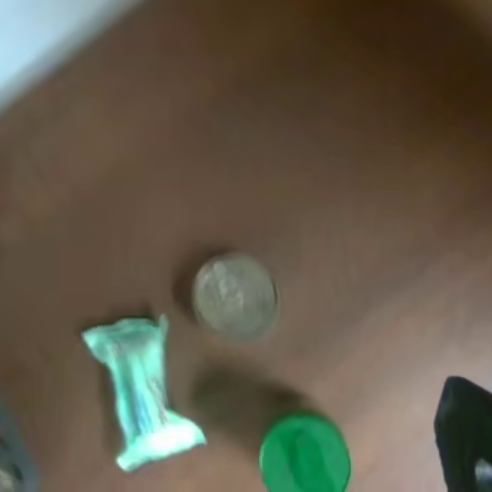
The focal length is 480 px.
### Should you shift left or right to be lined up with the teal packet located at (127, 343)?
Pretty sure it's left.

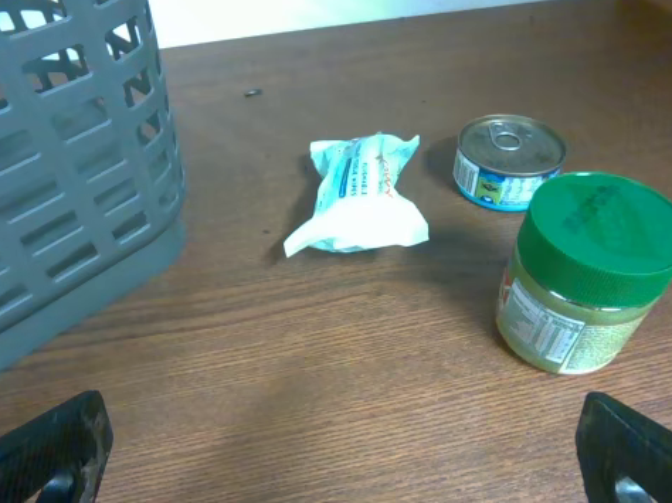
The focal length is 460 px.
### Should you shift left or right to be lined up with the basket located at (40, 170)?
Pretty sure it's left.

